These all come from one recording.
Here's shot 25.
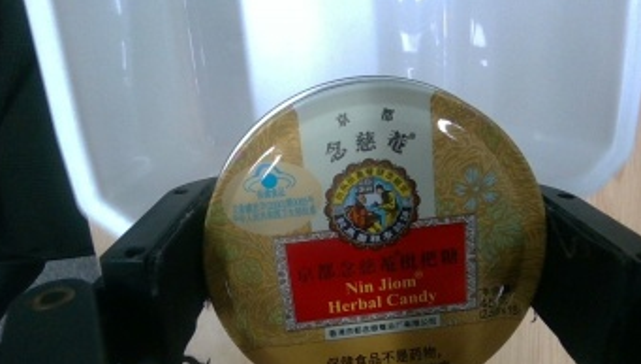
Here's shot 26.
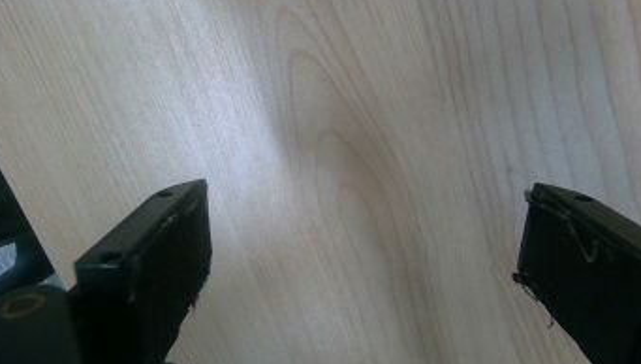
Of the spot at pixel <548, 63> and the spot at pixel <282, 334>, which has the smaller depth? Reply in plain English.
Looks like the spot at pixel <548, 63>.

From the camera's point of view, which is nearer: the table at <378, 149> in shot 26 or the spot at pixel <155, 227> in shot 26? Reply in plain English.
Should be the spot at pixel <155, 227> in shot 26.

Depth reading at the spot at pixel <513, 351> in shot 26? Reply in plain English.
17.1 cm.

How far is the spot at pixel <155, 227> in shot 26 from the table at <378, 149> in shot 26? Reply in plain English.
That's roughly 9.6 cm.

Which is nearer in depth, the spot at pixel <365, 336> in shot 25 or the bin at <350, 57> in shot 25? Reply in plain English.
the spot at pixel <365, 336> in shot 25

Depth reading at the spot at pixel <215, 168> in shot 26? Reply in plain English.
Estimated at 15.8 cm.

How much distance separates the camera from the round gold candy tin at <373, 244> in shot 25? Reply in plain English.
Estimated at 7.9 cm.

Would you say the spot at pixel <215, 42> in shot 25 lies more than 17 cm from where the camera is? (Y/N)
Y

